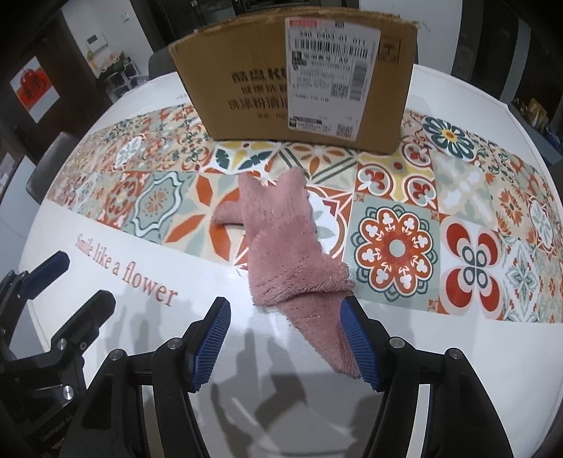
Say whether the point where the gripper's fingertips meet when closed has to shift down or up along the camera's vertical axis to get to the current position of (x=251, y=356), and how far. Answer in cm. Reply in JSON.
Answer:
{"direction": "down", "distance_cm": 5.1}

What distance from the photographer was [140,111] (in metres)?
0.403

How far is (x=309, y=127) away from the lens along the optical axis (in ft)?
0.670

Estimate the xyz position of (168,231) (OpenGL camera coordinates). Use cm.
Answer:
(-12.6, 1.2, -21.1)

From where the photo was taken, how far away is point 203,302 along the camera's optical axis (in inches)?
6.85

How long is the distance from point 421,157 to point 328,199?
133mm

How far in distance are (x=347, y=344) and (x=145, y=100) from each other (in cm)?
73.9

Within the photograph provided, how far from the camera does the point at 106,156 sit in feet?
1.102

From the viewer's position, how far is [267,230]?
0.167 metres

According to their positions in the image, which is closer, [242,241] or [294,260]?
[294,260]

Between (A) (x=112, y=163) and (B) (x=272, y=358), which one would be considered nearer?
(B) (x=272, y=358)

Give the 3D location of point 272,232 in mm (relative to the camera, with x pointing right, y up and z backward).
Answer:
(-9, 8, -167)

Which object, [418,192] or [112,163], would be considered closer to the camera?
[418,192]

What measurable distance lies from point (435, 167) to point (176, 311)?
1.020ft

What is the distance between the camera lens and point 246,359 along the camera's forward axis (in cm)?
15.0

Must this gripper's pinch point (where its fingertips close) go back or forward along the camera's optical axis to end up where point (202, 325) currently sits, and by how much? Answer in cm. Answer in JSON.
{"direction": "back", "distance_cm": 4.2}

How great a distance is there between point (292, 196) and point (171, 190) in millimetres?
154

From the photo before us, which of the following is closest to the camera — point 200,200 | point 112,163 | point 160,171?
point 200,200

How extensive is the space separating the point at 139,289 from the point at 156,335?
0.055 metres

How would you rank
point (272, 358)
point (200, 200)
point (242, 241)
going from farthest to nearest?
1. point (200, 200)
2. point (242, 241)
3. point (272, 358)

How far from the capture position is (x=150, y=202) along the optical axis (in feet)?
0.774

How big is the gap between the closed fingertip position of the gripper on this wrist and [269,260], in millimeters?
39

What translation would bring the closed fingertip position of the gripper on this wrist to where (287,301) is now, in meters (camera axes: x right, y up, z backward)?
(0.001, -0.005, -0.022)

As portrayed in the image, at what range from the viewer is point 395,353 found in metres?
0.067

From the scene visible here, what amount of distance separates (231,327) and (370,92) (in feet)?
0.756

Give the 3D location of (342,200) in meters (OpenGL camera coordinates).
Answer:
(0.054, 0.039, -0.194)

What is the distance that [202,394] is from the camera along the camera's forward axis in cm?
14.0
